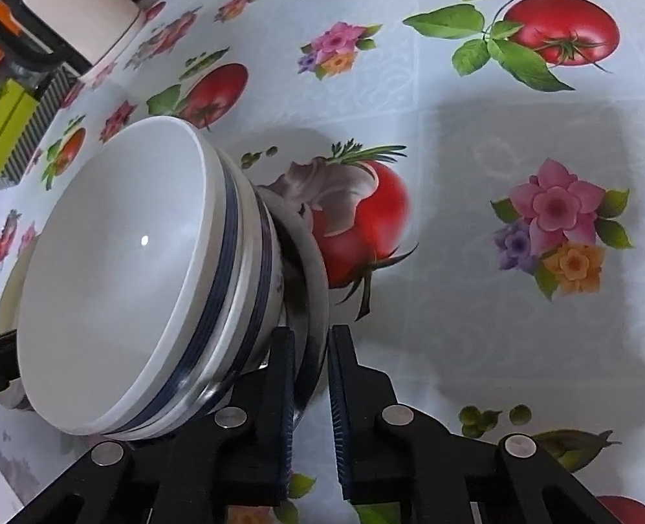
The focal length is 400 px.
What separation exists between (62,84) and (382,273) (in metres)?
0.645

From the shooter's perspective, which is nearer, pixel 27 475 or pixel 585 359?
pixel 585 359

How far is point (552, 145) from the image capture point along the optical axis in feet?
0.474

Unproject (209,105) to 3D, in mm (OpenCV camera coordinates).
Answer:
(-83, -115, 270)

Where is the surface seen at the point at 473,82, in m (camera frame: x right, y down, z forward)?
(0.076, -0.088, 0.174)

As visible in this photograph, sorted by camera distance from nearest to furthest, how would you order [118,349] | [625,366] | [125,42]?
1. [625,366]
2. [118,349]
3. [125,42]

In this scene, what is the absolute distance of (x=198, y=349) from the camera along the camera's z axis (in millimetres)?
92

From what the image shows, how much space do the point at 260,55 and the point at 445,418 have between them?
26.7cm

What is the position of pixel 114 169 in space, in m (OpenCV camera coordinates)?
(-0.083, -0.036, 0.141)

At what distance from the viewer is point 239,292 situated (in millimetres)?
100

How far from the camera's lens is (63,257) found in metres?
0.143

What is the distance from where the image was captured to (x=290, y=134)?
0.218 metres

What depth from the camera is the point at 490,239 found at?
0.478 feet

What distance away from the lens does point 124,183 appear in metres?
0.143

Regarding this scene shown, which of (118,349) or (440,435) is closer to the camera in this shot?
(440,435)

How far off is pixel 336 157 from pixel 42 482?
32.1cm

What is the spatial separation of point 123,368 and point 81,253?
0.176ft

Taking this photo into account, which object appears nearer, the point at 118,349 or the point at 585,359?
the point at 585,359

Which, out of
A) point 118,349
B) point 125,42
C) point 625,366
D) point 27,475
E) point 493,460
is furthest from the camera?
point 125,42

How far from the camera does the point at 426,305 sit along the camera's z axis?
14.9 cm

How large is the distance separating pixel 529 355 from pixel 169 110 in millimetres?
312

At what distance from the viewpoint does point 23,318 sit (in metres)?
0.126

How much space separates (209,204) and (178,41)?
368 mm
